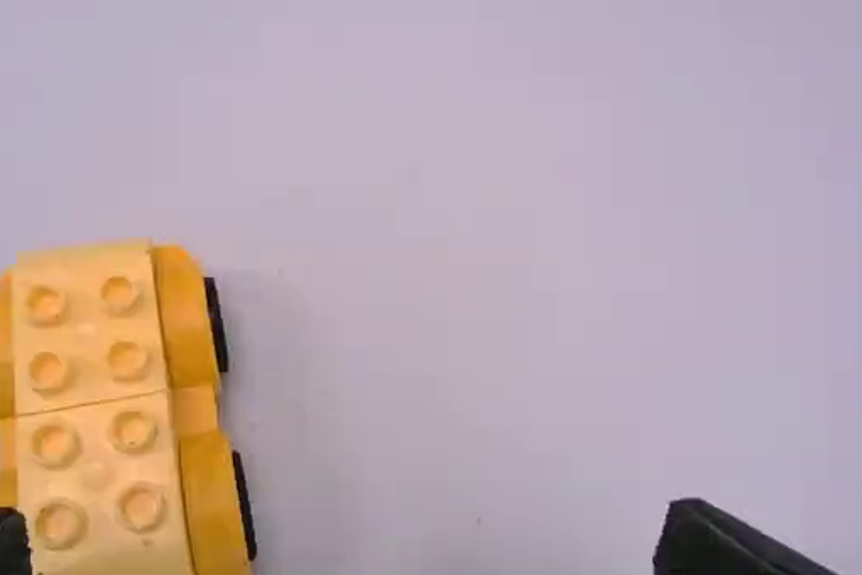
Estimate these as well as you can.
Query: Determine the lateral and vertical displacement of the end effector required to align it with the block at column 83, row 303 in the gripper's frame.
Result: 61 millimeters left and 5 millimeters up, roughly.
Query: I want to know how far the block at column 83, row 303 is from the camera.
Result: Estimated at 152 millimeters.
